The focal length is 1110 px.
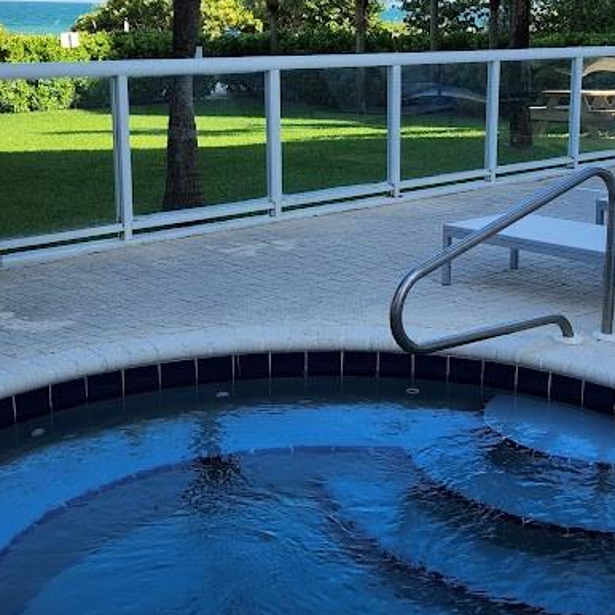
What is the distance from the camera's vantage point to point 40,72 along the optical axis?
7603mm

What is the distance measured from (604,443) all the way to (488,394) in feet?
2.76

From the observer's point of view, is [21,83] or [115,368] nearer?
[115,368]

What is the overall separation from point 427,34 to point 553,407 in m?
35.6

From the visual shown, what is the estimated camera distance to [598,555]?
164 inches

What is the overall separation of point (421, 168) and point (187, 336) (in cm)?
490

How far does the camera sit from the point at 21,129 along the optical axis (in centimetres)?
771

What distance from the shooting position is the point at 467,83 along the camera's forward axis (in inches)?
411

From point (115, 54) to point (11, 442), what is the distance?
2691 cm

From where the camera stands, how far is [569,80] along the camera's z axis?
11542 millimetres

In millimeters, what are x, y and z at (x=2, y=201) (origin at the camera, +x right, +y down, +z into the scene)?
(-2103, -739, 7884)

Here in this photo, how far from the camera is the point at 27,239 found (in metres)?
8.01

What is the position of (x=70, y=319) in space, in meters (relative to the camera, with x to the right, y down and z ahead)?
(-1.35, 0.06, 6.54)

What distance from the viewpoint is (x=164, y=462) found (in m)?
5.15

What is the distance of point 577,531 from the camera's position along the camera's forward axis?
433 centimetres

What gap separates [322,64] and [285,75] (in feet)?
1.44

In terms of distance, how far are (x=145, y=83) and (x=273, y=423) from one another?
3.57 metres

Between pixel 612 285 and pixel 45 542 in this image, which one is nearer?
pixel 45 542

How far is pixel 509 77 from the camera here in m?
10.8

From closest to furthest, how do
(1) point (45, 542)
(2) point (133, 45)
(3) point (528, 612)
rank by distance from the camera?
(3) point (528, 612), (1) point (45, 542), (2) point (133, 45)

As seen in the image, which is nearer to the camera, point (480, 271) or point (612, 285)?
point (612, 285)

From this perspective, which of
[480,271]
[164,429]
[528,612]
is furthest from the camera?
[480,271]

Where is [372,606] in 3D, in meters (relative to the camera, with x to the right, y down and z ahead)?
(0.22, 1.02, 3.86)
